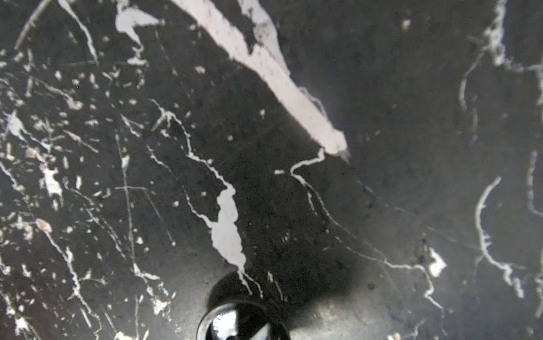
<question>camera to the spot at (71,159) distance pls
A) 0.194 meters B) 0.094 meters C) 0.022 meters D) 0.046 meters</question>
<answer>B</answer>
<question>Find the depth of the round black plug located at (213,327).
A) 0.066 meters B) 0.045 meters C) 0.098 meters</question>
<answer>C</answer>
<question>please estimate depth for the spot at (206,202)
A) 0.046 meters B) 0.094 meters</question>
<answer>B</answer>
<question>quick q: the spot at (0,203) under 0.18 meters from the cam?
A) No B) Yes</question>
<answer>B</answer>
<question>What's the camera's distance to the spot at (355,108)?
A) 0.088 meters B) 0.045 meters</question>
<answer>A</answer>
